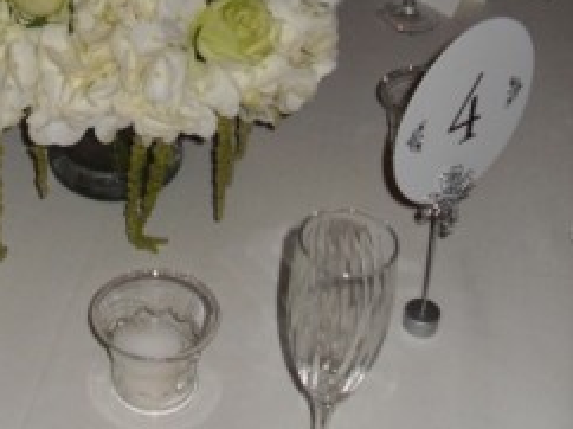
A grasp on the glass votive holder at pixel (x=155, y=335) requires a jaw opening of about 7.5 cm.
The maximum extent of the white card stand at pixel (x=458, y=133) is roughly 20.4 cm.
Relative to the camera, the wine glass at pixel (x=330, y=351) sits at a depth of 96.0 cm.
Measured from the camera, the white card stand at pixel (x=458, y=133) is 107.0 cm away.
